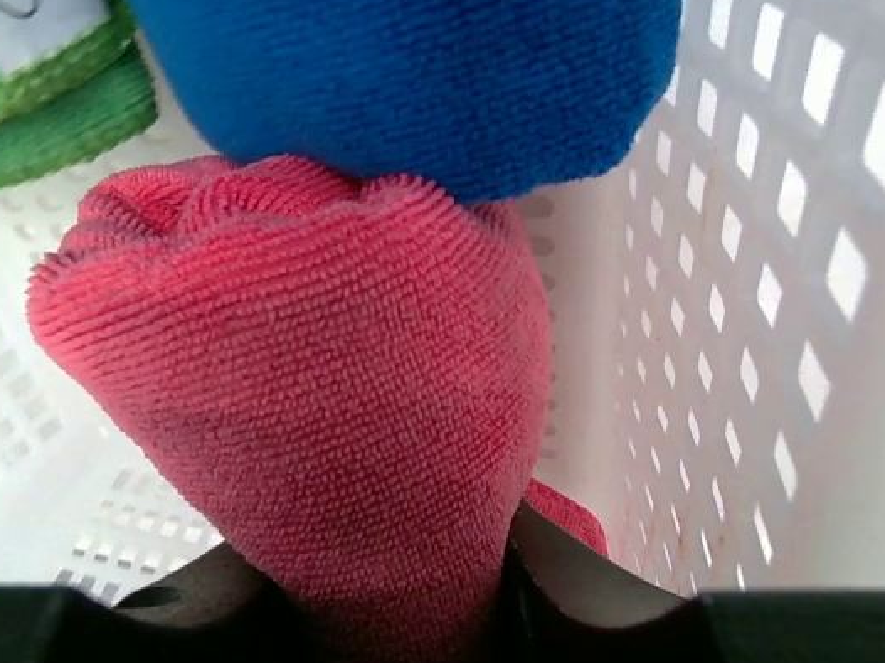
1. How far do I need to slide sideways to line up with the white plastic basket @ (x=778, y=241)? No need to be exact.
right 0.07 metres
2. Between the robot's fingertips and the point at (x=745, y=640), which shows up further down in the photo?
the point at (x=745, y=640)
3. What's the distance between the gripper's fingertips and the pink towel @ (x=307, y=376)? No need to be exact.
0.08 metres
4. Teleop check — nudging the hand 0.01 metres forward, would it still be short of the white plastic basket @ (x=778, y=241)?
yes
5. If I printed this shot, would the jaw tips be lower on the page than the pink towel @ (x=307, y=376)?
yes
